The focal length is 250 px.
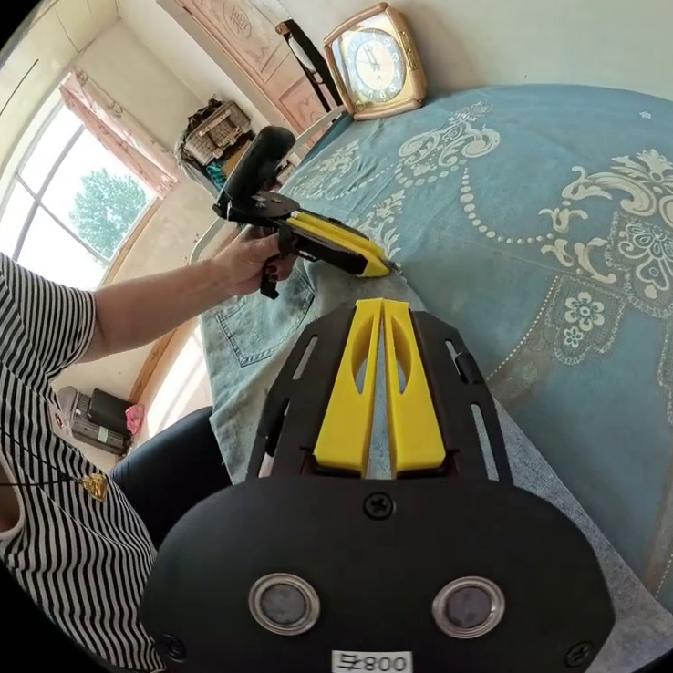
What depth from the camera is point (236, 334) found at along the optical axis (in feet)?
1.376

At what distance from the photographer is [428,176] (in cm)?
34.2

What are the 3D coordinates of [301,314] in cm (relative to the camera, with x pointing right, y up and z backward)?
(-4.9, 3.0, -35.4)

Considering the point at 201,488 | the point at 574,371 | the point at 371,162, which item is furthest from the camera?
the point at 371,162

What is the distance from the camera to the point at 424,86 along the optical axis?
1.467ft

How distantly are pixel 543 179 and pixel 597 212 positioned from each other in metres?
0.088

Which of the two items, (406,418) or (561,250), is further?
(561,250)

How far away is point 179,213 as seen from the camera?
7.444 ft

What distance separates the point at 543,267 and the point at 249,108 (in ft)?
6.972

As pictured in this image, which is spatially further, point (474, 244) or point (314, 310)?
point (314, 310)

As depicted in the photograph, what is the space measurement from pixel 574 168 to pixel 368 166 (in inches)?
16.39

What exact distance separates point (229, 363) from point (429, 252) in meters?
0.335

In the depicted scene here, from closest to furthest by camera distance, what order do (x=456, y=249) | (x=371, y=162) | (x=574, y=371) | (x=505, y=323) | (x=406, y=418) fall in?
(x=406, y=418) < (x=574, y=371) < (x=505, y=323) < (x=456, y=249) < (x=371, y=162)

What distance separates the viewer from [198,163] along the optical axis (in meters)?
1.679

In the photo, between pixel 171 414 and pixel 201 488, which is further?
pixel 171 414

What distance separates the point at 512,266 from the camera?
200 millimetres

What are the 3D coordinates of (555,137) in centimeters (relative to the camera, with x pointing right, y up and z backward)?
(30.9, 28.8, -20.4)

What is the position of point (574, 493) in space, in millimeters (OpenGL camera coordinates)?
(150, -113, -103)

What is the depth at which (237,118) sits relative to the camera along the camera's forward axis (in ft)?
4.720

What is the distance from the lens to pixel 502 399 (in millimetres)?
166

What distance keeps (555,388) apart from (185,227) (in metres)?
3.120

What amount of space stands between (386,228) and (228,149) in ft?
6.784

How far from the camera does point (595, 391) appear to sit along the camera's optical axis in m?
0.118
